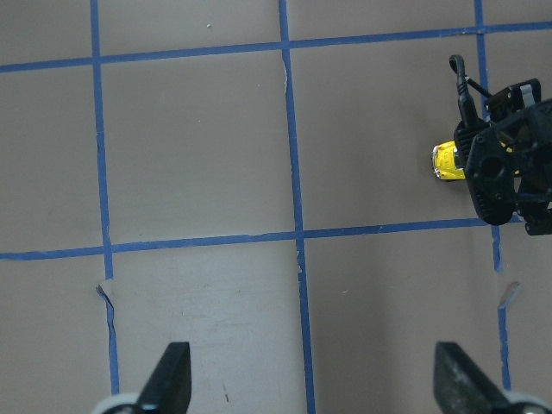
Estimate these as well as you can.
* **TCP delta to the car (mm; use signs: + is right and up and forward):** [188, 72, 322]
